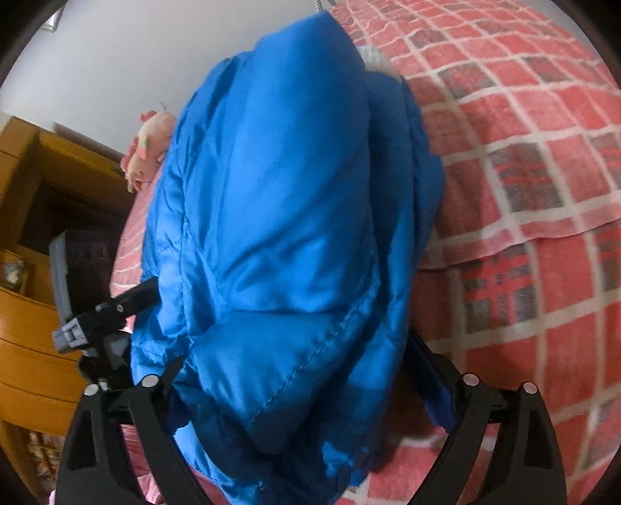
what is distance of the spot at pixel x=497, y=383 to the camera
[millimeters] The camera is 67 millimeters from the spot at pixel x=497, y=383.
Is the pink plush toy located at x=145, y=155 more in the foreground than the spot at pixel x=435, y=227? no
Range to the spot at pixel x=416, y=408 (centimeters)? Estimated at 8.7 centimeters.
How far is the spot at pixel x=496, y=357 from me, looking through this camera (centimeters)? 7.1 centimeters from the camera.
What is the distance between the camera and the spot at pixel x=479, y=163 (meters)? About 0.094 meters.
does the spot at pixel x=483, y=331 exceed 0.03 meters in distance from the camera yes
